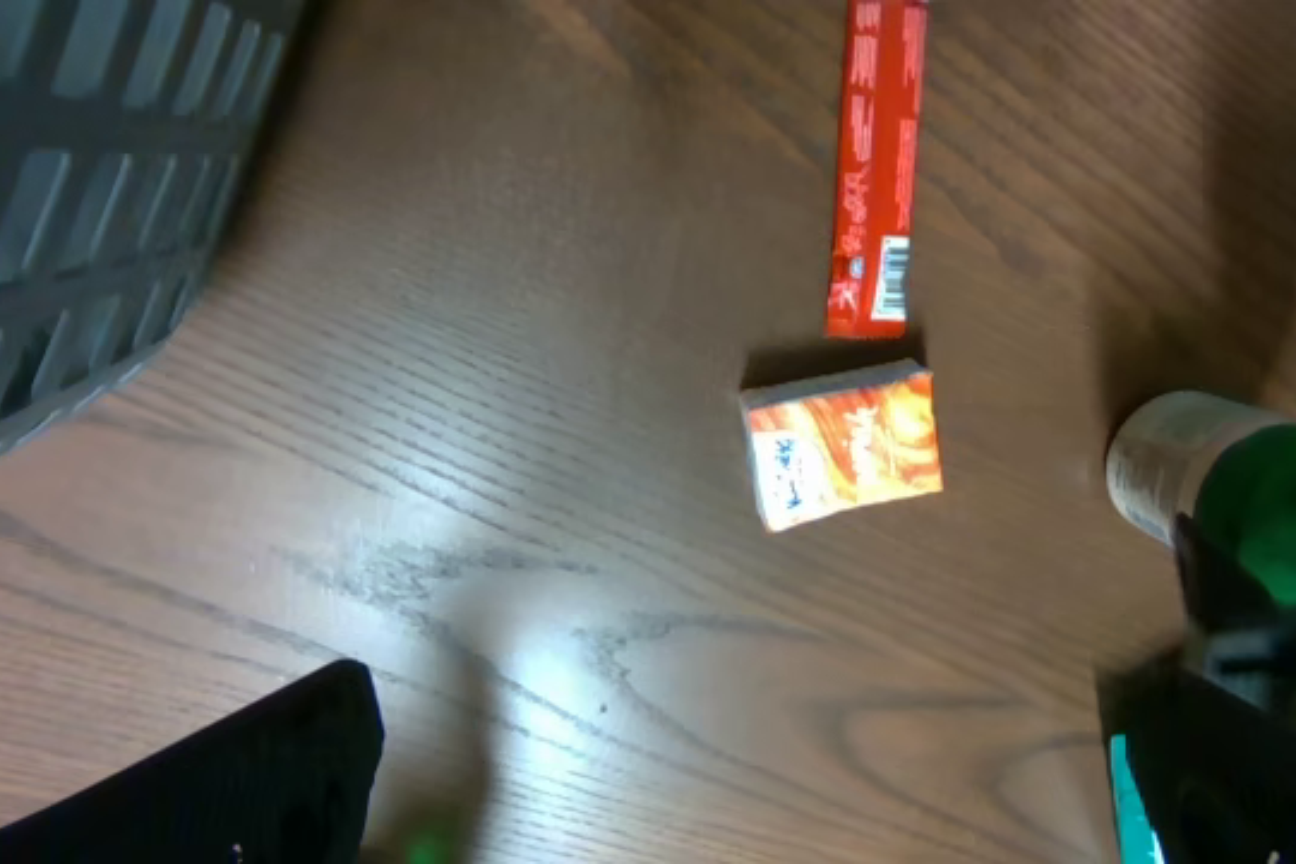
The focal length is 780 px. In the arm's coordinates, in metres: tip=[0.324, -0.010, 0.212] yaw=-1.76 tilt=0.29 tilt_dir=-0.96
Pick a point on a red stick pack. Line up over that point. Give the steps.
Red stick pack: at (877, 94)
Going straight down, the gripper lands at: (630, 380)
Gap right in the picture ≈ 0.092 m
Gap up in the picture ≈ 0.106 m
Picture right, in the arm's axes = (cos(yaw), sin(yaw)) = (cos(-1.76), sin(-1.76)) = (-0.188, -0.982)
Picture up, in the arm's axes = (-sin(yaw), cos(yaw)) = (0.982, -0.188)
Move = gap right * picture right + gap up * picture up = 0.092 * (-0.188, -0.982) + 0.106 * (0.982, -0.188) = (0.087, -0.110) m
New position = tip + move = (0.324, -0.010) + (0.087, -0.110) = (0.411, -0.120) m
Length of the move = sqrt(0.087^2 + (-0.110)^2) = 0.140 m
Lined up before moving (within 0.02 m)? 0.140 >= 0.02, so no
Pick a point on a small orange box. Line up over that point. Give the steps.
Small orange box: at (841, 428)
Going straight down, the gripper lands at: (630, 380)
Gap right in the picture ≈ 0.076 m
Gap up in the picture ≈ -0.015 m
Picture right, in the arm's axes = (cos(yaw), sin(yaw)) = (cos(-1.76), sin(-1.76)) = (-0.188, -0.982)
Picture up, in the arm's axes = (-sin(yaw), cos(yaw)) = (0.982, -0.188)
Move = gap right * picture right + gap up * picture up = 0.076 * (-0.188, -0.982) + (-0.015) * (0.982, -0.188) = (-0.029, -0.072) m
New position = tip + move = (0.324, -0.010) + (-0.029, -0.072) = (0.295, -0.082) m
Length of the move = sqrt((-0.029)^2 + (-0.072)^2) = 0.078 m
Lined up before moving (within 0.02 m)? 0.078 >= 0.02, so no
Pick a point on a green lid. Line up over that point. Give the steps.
Green lid: at (1294, 505)
Going straight down, the gripper lands at: (630, 380)
Gap right in the picture ≈ 0.229 m
Gap up in the picture ≈ -0.036 m
Picture right, in the arm's axes = (cos(yaw), sin(yaw)) = (cos(-1.76), sin(-1.76)) = (-0.188, -0.982)
Picture up, in the arm's axes = (-sin(yaw), cos(yaw)) = (0.982, -0.188)
Move = gap right * picture right + gap up * picture up = 0.229 * (-0.188, -0.982) + (-0.036) * (0.982, -0.188) = (-0.078, -0.218) m
New position = tip + move = (0.324, -0.010) + (-0.078, -0.218) = (0.246, -0.228) m
Length of the move = sqrt((-0.078)^2 + (-0.218)^2) = 0.232 m
Lined up before moving (within 0.02 m)? 0.232 >= 0.02, so no
